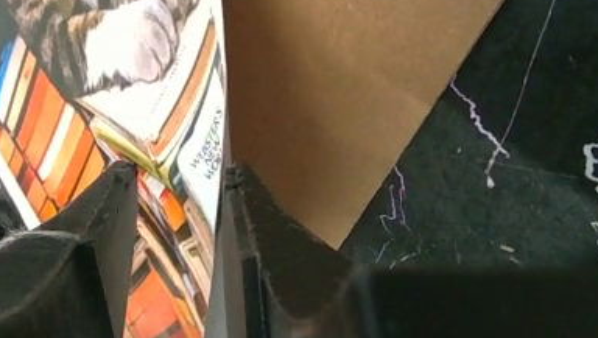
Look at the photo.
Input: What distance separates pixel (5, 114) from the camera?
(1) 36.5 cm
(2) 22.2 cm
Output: 1
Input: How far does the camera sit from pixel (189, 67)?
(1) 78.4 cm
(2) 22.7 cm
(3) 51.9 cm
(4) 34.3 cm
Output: 2
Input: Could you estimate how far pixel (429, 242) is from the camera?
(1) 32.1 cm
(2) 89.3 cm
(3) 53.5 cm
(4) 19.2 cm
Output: 4
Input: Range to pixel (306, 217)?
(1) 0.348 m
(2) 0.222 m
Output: 2
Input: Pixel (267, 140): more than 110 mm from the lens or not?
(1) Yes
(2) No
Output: 1
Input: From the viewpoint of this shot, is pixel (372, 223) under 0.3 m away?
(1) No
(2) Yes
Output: 2
